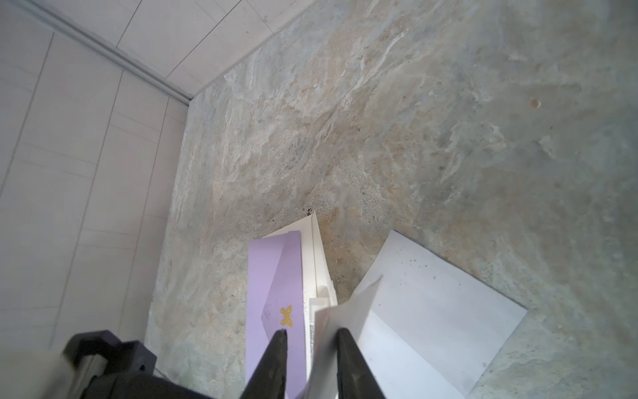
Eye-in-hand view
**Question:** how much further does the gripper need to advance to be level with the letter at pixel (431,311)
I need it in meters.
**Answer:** About 0.094 m.

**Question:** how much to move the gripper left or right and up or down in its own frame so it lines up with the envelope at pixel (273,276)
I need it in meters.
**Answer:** The gripper should go 0.050 m left and 0.150 m down.

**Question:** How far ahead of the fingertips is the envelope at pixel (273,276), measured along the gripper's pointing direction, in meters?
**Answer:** 0.210 m forward.

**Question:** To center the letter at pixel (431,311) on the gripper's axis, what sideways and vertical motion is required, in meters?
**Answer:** The in-plane displacement from the gripper axis to the letter at pixel (431,311) amounts to 0.124 m right and 0.092 m down.

